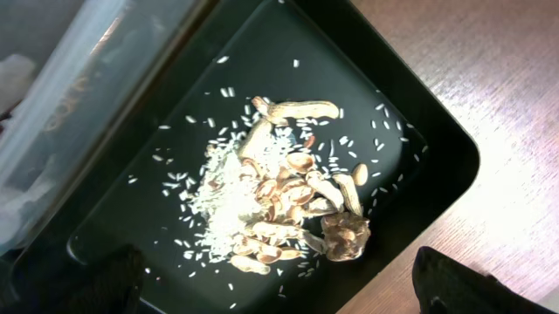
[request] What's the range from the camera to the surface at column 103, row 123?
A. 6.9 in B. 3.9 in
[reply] A
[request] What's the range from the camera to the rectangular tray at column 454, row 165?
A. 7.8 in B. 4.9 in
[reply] A
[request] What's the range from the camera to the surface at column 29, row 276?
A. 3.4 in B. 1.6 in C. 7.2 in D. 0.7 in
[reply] C
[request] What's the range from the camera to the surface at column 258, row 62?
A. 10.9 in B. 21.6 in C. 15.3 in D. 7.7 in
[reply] D
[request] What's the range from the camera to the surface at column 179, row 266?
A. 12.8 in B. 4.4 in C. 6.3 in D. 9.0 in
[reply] D
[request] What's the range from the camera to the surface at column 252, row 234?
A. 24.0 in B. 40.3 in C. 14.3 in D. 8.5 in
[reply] D
